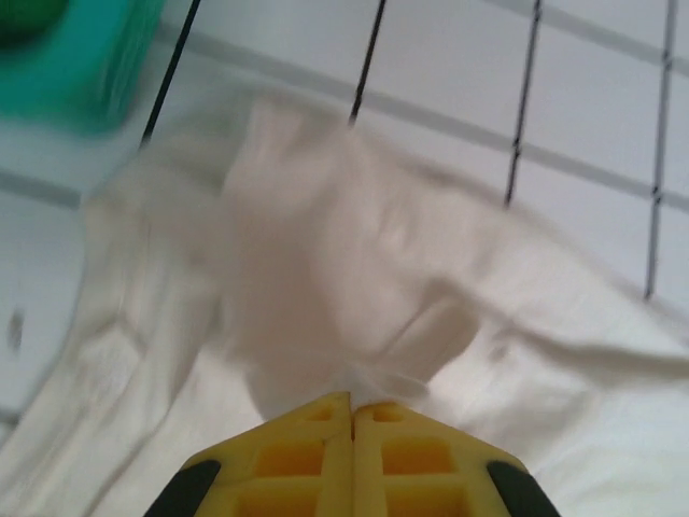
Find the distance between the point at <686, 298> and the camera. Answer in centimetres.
25.7
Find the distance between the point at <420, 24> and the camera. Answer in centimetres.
25.4
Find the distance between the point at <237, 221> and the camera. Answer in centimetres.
21.3
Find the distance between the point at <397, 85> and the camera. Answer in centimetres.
24.4
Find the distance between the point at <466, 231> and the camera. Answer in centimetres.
23.7
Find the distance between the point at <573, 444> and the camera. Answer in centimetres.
22.5
